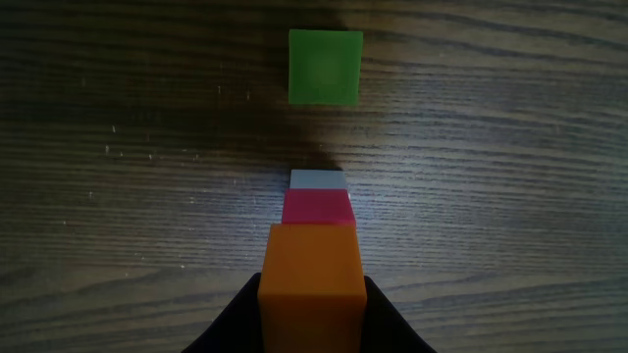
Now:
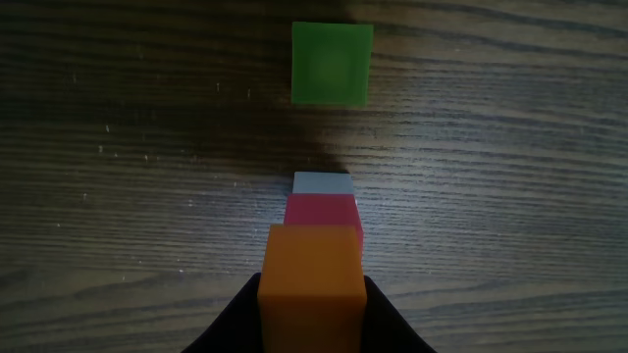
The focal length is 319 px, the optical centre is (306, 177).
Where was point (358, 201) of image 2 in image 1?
[352, 197]
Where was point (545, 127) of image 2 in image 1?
[524, 126]
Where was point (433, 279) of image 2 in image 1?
[423, 272]
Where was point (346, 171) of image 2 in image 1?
[340, 168]
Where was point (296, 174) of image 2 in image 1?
[293, 171]
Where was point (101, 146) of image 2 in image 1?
[107, 146]
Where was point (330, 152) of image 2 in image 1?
[324, 150]
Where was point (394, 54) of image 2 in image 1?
[384, 59]
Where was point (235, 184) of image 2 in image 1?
[234, 182]
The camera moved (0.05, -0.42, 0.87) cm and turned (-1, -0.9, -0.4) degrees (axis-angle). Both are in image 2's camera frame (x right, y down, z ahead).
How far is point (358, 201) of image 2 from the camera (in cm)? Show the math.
Same point in image 1: (352, 197)
Lens distortion: small
With the camera's turn undone = (352, 197) rotated by (1, 0.9, 0.4) degrees = (357, 192)
Parallax in y = 192 − 201 = -9 px, too small to triangulate
Depth by eye ≈ 15.6 cm
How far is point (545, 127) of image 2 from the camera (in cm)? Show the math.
Same point in image 1: (524, 126)
Lens distortion: small
With the camera's turn undone = (524, 126) rotated by (1, 0.9, 0.4) degrees = (532, 121)
Parallax in x = 532 − 545 = -13 px
Pixels from centre = 532 − 306 = 226 px
Depth = (focal length × move right − pixels from centre × move ahead) ÷ parallax = (319 × 0.05 − 226 × 0.87) ÷ (-13) = (15.95 − 196.62) ÷ (-13) = -180.67 ÷ (-13) = 13.9 cm
